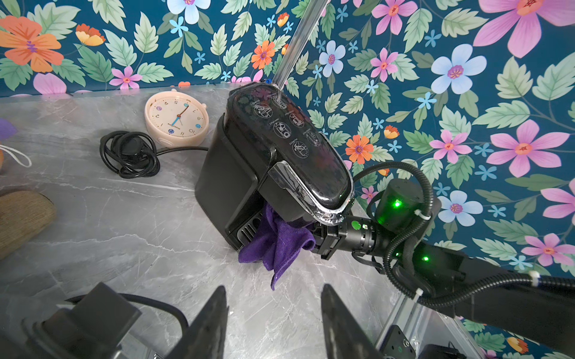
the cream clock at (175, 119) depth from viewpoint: 43 cm.
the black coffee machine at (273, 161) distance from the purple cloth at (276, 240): 13 cm.
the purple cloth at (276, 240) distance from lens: 30 cm.
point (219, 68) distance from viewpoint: 57 cm.
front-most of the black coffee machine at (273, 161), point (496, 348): The black coffee machine at (273, 161).
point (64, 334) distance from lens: 10 cm.
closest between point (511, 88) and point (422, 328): Point (511, 88).
